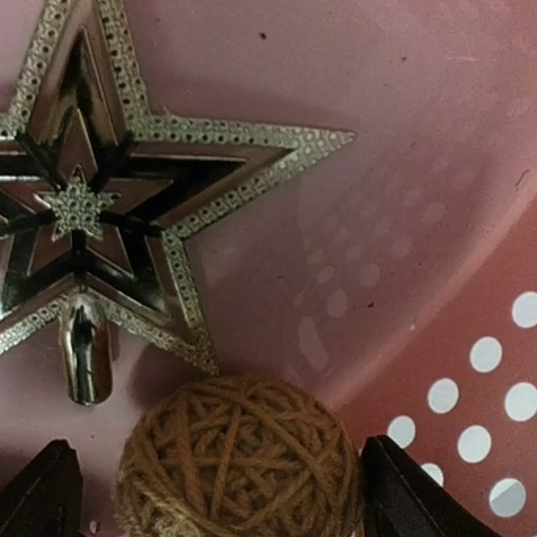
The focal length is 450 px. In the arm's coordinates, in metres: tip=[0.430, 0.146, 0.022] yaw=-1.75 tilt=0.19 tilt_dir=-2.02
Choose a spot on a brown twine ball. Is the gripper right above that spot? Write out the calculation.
Brown twine ball: at (239, 464)
Spot straight below the gripper: (204, 399)
Error right in the picture ≈ 0.001 m
Error up in the picture ≈ 0.014 m, after correcting for the viewing angle (in raw pixels, the point is below the landing spot)
Picture right, in the arm's axes = (cos(yaw), sin(yaw)) = (cos(-1.75), sin(-1.75)) = (-0.178, -0.984)
Picture up, in the arm's axes = (-sin(yaw), cos(yaw)) = (0.984, -0.178)
Move = error right × picture right + error up × picture up = 0.001 × (-0.178, -0.984) + 0.014 × (0.984, -0.178) = (0.014, -0.003) m
Target = tip + move = (0.430, 0.146) + (0.014, -0.003) = (0.444, 0.143) m
Distance to move = √(0.014² + (-0.003)²) = 0.014 m
Lined up (within 0.02 m)? 0.014 < 0.02, so yes
